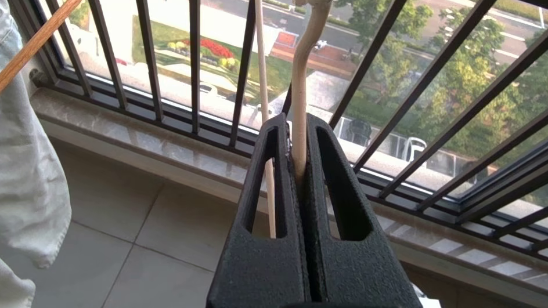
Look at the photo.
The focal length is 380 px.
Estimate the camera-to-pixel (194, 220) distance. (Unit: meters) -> 1.41 m
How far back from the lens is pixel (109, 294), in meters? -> 1.26 m
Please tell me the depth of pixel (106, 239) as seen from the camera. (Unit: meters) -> 1.33 m
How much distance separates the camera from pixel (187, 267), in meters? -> 1.34 m
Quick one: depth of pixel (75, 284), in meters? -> 1.26 m
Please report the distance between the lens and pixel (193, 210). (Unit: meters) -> 1.43 m
